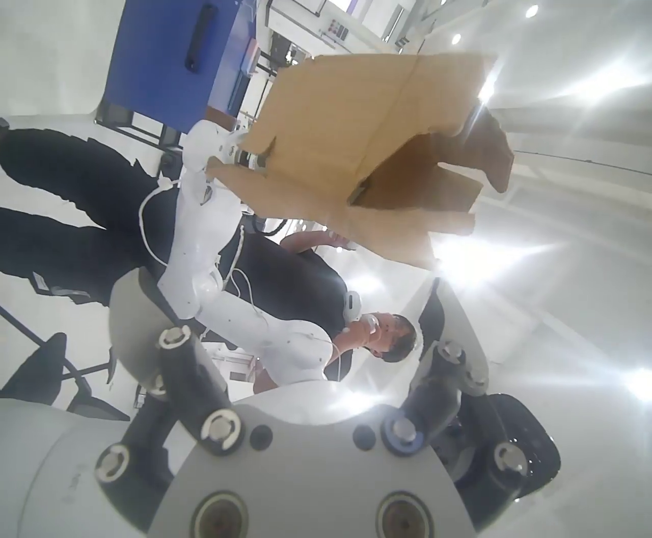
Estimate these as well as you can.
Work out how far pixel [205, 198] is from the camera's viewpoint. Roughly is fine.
~35 cm
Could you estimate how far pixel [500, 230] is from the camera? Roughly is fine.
~547 cm
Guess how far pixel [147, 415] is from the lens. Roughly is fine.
~7 cm
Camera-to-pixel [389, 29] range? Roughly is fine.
~525 cm
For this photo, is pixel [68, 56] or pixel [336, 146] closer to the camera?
pixel [336, 146]
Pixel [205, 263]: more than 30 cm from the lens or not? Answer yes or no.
yes
